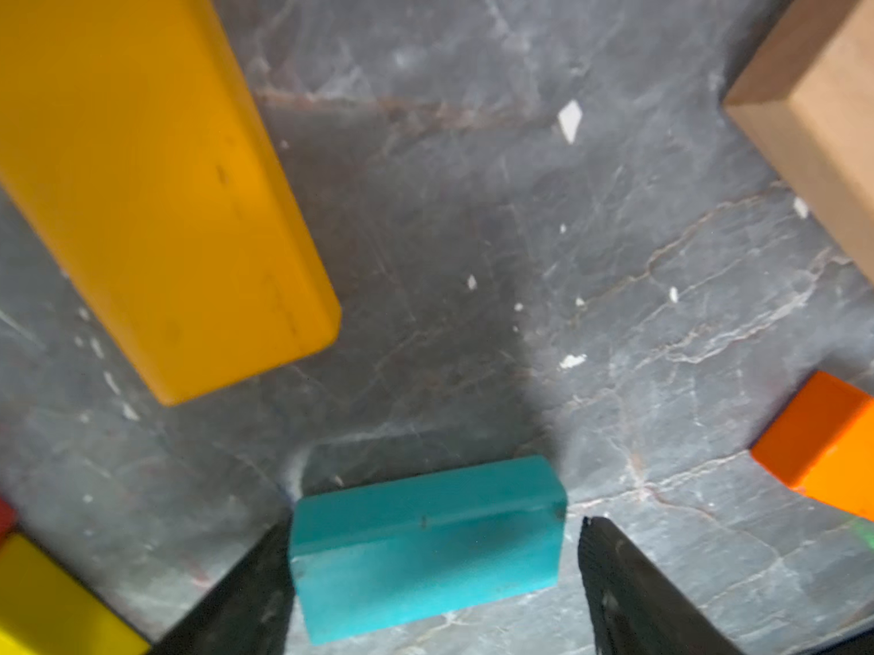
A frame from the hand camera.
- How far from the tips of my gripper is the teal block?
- 1.8 centimeters
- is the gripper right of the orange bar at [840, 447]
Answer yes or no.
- no
